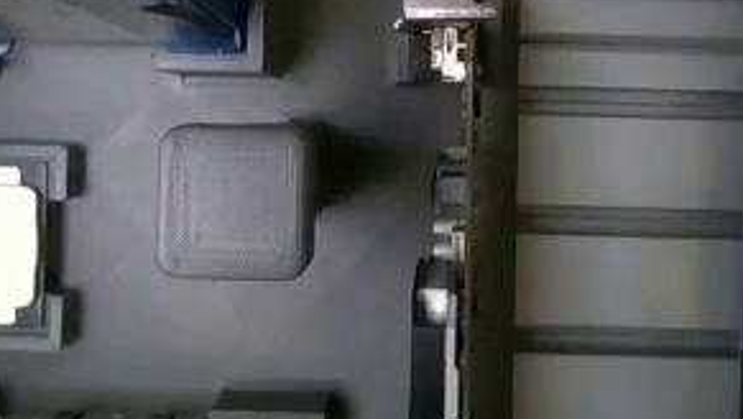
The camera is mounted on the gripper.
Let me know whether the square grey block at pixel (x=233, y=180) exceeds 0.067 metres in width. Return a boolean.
False
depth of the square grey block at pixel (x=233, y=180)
Somewhere near 18.9 centimetres.
